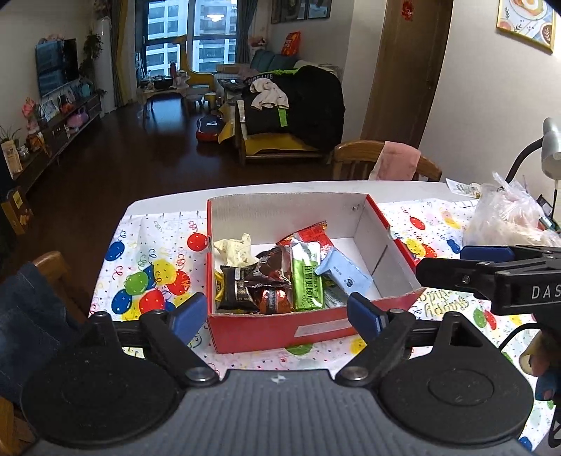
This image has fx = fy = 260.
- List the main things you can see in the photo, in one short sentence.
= I can see a box of colorful packets on a table with a dotted tablecloth, a black gripper, a chair, a lamp and a window.
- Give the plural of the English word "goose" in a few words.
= The plural is "geese".
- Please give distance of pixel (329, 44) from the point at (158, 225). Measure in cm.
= 231.4
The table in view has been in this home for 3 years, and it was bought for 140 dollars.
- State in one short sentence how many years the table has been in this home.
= The table has been in this home for 3 years.
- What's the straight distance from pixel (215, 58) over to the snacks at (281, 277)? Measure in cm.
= 494.0
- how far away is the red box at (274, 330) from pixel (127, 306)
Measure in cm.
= 24.3
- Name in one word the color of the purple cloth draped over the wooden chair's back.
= Pink.
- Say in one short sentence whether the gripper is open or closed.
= The gripper is open, with its two jaws spread apart.
